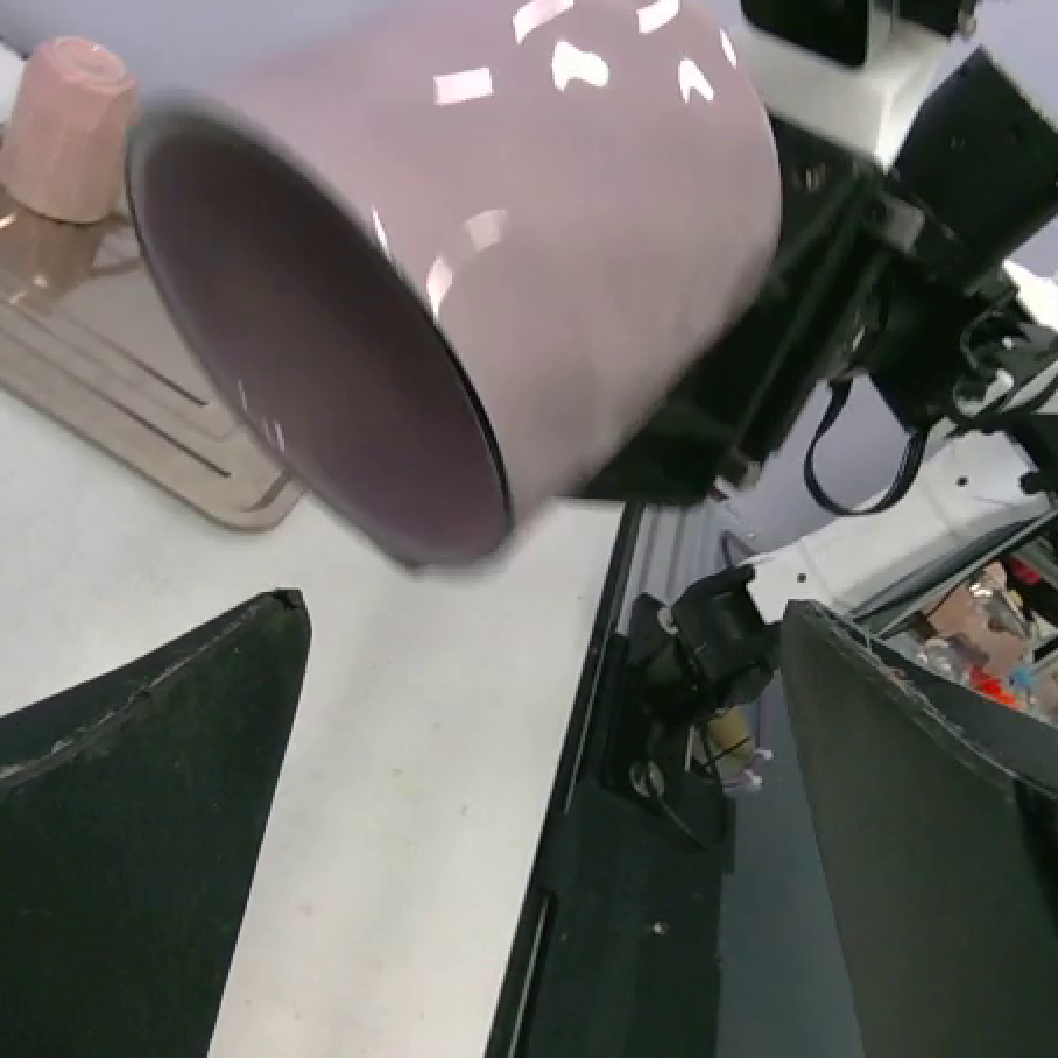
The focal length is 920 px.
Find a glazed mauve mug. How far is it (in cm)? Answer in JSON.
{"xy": [446, 241], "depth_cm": 11.4}
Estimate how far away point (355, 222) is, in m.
0.110
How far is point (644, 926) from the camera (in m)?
0.605
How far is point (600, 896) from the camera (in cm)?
59.9
